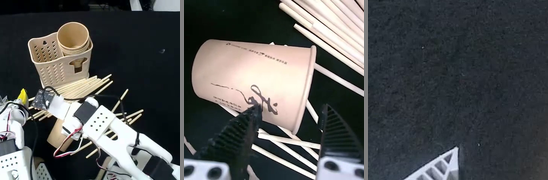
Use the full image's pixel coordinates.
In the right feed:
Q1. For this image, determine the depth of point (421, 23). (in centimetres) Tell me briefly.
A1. Point (421, 23) has a depth from the camera of 25.7 centimetres.

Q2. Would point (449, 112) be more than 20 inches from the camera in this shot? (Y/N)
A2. N.

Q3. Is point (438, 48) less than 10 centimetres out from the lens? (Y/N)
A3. N.

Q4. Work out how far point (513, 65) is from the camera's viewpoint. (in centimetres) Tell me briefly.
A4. Seen from the camera, point (513, 65) lies at a depth of 24.0 centimetres.

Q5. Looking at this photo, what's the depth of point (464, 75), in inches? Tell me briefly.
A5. Measured from the camera, point (464, 75) is 9.2 inches away.

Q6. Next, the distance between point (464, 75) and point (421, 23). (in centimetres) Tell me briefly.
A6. The 3D distance between point (464, 75) and point (421, 23) comes to 5.4 centimetres.

